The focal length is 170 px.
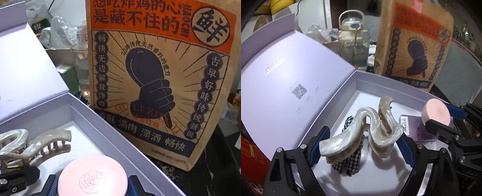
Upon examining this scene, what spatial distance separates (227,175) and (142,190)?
0.182 meters

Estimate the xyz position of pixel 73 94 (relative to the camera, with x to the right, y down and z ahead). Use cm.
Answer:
(-9.4, -0.9, 32.8)

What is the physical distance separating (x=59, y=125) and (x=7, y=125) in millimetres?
87

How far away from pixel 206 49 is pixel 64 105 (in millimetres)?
211

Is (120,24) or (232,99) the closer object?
(120,24)

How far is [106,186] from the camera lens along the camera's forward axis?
9.6cm

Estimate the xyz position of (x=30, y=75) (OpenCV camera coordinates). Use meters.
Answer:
(-0.141, -0.041, 0.236)

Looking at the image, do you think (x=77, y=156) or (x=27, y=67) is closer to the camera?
(x=77, y=156)

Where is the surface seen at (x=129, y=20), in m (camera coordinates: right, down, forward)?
(0.011, -0.076, 0.148)

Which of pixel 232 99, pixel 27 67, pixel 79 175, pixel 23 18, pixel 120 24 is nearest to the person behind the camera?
pixel 79 175

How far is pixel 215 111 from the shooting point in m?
0.146

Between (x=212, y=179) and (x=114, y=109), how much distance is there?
16.7 centimetres

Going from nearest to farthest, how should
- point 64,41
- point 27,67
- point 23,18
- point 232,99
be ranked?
point 27,67
point 23,18
point 64,41
point 232,99

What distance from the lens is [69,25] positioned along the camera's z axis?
0.367 meters

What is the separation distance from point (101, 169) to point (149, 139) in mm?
104

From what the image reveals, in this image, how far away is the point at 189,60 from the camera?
0.460 ft

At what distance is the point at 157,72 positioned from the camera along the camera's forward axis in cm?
16.1

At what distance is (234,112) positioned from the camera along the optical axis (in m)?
1.487

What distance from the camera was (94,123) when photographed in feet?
0.687

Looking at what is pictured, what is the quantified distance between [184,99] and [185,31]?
0.066 m

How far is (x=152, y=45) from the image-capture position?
0.497 ft

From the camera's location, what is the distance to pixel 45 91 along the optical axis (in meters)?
0.231

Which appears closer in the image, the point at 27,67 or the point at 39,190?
the point at 39,190
